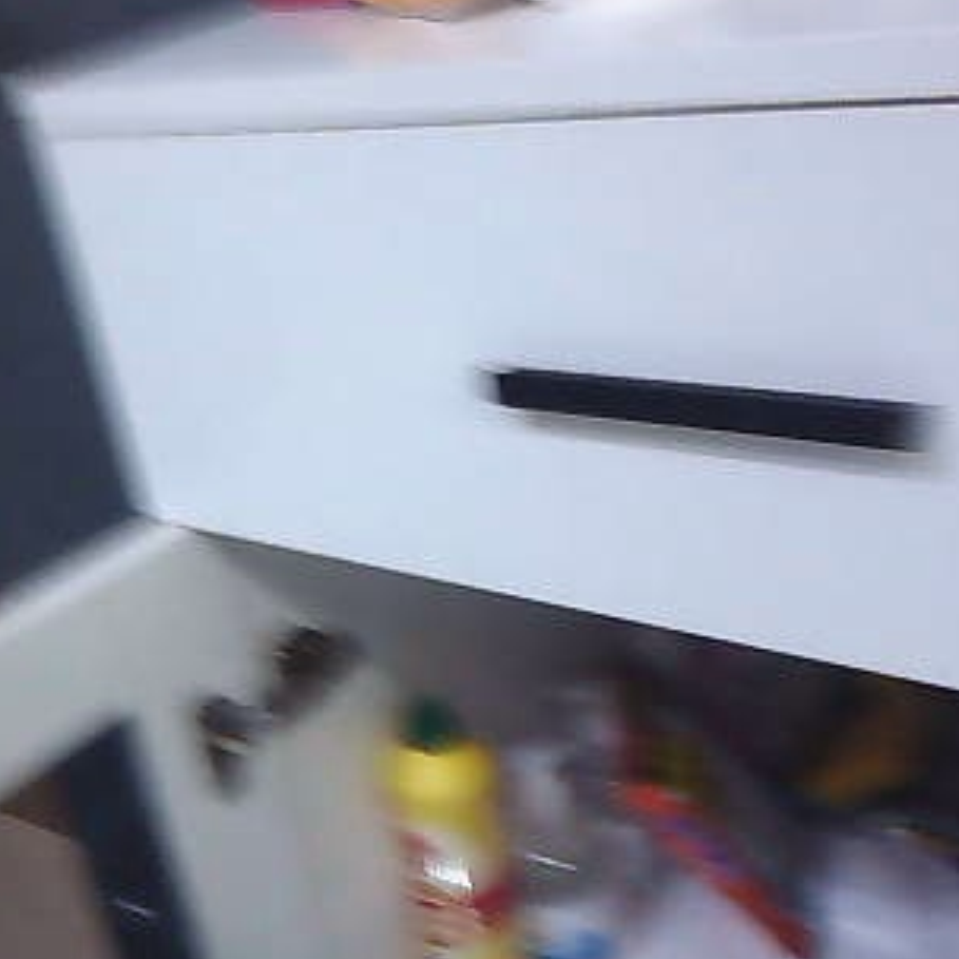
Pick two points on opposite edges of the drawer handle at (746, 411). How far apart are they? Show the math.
Actual size ≈ 14.5 cm
Opposite edges: (491, 386), (922, 429)
Apparent size = √((922 − 491)² + (429 − 386)²) = 433 px
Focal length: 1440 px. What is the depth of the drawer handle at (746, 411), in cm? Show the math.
Distance = focal length × actual size ÷ apparent size = 1440 × 14.5 ÷ 433 = 48.2 cm
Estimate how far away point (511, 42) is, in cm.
48.8
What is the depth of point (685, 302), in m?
0.463
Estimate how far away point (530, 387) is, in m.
0.503
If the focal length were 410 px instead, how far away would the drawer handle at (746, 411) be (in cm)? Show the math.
Distance = focal length × actual size ÷ apparent size = 410 × 14.5 ÷ 433 = 13.7 cm
